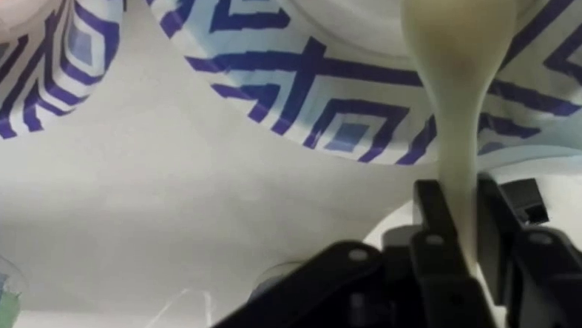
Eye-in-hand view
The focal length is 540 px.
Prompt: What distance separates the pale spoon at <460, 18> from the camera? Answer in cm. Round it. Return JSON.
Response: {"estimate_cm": 16}

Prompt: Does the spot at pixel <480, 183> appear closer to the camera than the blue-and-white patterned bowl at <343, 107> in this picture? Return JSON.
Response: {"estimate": true}

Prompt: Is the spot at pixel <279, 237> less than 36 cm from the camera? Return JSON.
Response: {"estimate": true}

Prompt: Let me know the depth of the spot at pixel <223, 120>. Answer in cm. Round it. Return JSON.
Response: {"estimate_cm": 22}

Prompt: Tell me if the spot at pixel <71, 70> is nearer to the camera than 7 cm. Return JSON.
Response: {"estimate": false}

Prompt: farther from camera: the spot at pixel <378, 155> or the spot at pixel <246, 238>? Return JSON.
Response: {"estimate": "spot at pixel <246, 238>"}

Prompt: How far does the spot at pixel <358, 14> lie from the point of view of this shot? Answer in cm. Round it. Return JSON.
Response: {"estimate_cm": 18}

